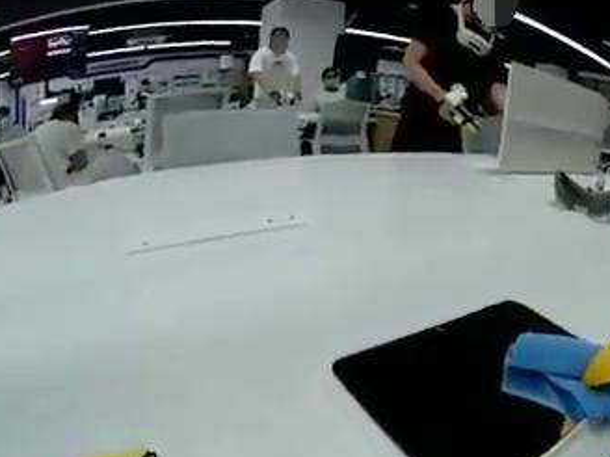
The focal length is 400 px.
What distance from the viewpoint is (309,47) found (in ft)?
15.947

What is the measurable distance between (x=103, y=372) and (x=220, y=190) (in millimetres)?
594

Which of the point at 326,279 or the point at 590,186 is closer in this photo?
the point at 326,279

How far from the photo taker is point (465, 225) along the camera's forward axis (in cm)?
65.5

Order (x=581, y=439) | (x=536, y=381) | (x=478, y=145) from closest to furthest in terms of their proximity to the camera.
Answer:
1. (x=581, y=439)
2. (x=536, y=381)
3. (x=478, y=145)

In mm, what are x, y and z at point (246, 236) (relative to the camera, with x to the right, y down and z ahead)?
(-91, 11, 612)

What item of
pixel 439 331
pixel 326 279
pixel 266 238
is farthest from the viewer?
pixel 266 238

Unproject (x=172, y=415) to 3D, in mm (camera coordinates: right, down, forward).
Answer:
(-105, 132, 259)

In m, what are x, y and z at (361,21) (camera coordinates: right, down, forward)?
(0.638, -2.903, 4.894)

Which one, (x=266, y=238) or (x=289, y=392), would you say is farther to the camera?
(x=266, y=238)

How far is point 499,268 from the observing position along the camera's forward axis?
48.6 centimetres

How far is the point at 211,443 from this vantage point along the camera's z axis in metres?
0.234

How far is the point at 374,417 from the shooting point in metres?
0.246

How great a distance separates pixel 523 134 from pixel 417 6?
14.842 feet

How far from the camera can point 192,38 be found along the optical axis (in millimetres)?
5271

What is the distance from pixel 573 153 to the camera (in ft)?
4.094

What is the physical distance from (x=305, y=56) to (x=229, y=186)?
4.571 meters

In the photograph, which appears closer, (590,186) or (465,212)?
(465,212)

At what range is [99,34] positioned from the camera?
4.814 metres

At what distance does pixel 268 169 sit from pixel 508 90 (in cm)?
74.5

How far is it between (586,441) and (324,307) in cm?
28.2

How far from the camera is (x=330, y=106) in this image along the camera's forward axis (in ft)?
10.416

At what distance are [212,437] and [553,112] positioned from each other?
1.399 m
